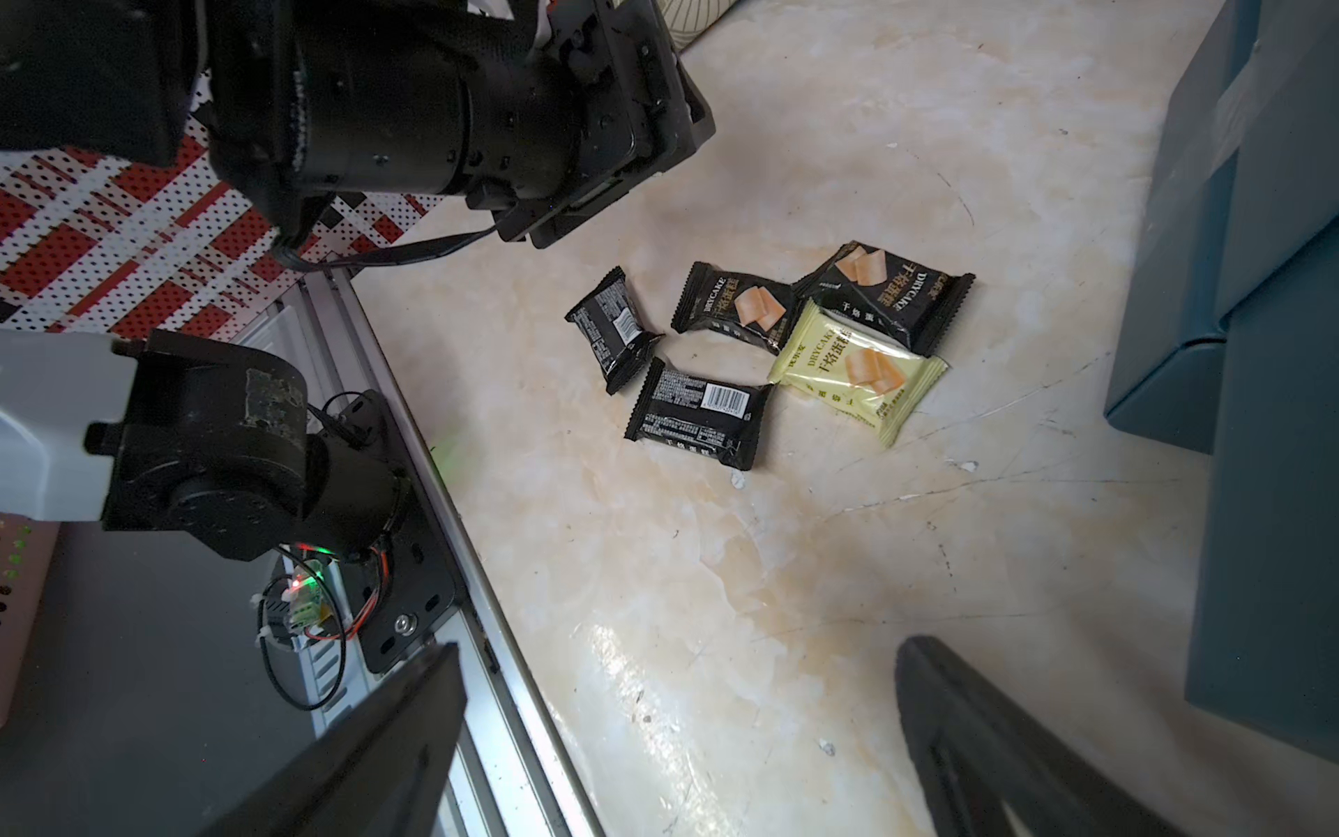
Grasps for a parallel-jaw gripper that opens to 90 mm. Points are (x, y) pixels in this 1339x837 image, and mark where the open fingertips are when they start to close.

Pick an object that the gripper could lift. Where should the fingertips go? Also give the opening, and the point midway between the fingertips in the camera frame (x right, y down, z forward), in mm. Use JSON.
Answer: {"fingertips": [[582, 361], [653, 307]], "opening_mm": 62, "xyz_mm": [-38, -52, 333]}

